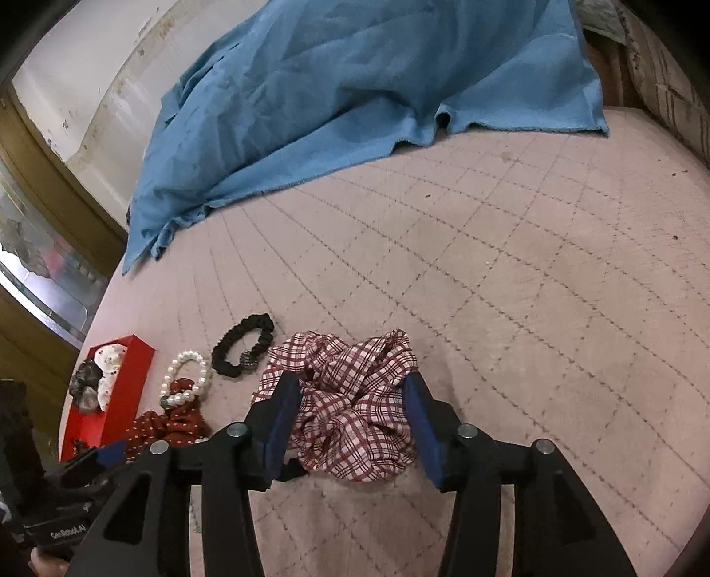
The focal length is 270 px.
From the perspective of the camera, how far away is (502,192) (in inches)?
6.74

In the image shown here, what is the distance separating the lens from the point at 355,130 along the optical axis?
0.997 ft

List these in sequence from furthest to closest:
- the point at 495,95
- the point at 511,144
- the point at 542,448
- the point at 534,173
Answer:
the point at 495,95 > the point at 511,144 > the point at 534,173 > the point at 542,448

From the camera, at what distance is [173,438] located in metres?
0.146

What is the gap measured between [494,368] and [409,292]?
6.8 cm

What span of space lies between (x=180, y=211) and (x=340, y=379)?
0.540m

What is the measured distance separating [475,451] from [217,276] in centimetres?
29.3

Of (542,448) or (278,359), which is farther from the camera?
(278,359)

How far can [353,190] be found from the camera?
10.04 inches

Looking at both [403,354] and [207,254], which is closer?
[403,354]

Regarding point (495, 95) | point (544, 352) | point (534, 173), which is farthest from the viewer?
point (495, 95)

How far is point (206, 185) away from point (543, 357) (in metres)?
0.530

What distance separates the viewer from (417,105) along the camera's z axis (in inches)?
10.83

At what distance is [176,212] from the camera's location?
0.461 meters

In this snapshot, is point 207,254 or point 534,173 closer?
point 534,173

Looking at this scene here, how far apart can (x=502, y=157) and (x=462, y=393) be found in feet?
0.696

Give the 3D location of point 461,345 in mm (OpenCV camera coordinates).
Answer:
(56, 20, 129)

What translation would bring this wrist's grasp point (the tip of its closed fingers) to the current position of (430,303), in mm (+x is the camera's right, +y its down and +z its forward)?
(44, -38, 22)

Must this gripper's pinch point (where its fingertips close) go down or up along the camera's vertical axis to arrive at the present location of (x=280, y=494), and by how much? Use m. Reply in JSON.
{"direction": "down", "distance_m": 0.068}

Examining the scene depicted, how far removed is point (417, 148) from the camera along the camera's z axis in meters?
0.257

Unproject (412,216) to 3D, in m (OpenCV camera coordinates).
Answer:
(0.048, -0.069, 0.197)

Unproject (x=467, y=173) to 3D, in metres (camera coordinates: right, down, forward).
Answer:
(0.101, -0.114, 0.199)

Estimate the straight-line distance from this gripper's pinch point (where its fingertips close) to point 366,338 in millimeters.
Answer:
34

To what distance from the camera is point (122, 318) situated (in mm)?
390

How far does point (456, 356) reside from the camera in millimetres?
128

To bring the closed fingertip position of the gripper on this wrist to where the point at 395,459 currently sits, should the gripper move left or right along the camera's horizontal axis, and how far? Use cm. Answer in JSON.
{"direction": "right", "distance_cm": 1.8}

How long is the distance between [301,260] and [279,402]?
0.152 metres
